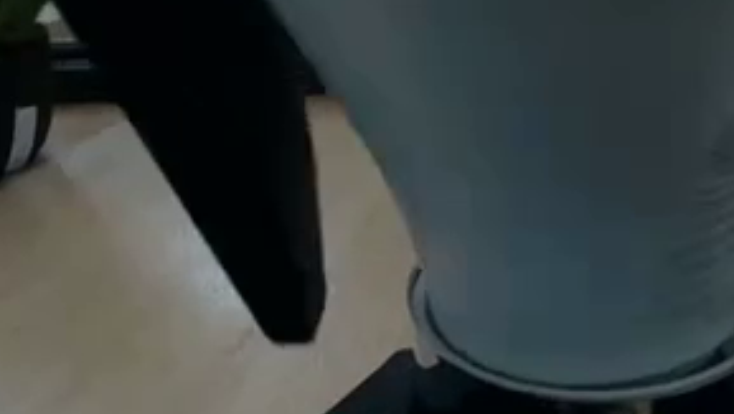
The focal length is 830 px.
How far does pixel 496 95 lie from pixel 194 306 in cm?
20.9

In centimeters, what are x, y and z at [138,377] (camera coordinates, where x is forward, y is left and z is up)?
(22.5, 5.8, -4.5)

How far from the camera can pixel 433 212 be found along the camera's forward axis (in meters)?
0.07

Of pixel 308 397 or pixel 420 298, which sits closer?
pixel 420 298

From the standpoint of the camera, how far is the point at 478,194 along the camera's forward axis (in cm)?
6.6

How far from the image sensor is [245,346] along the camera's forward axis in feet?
0.76

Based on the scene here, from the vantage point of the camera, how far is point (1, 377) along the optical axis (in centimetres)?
23.7

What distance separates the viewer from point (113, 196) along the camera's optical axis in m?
0.35

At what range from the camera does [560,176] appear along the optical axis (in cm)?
6.1

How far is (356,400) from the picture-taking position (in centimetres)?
8.9

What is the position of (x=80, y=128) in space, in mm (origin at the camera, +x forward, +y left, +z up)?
(444, 140, 39)

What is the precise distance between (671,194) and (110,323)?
21.7cm

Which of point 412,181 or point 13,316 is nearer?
point 412,181

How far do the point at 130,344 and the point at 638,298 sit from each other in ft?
0.65

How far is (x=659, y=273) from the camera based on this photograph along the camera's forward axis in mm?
67

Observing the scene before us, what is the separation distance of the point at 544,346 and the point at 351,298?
171 millimetres

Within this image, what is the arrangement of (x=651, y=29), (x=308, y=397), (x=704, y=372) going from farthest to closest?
(x=308, y=397), (x=704, y=372), (x=651, y=29)

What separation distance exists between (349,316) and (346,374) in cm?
2.8

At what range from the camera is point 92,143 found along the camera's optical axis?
418 mm

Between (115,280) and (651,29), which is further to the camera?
(115,280)

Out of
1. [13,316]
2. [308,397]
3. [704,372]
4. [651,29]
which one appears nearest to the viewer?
[651,29]

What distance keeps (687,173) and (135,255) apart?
0.26 metres

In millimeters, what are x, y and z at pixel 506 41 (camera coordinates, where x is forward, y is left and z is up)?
(54, -9, 11)
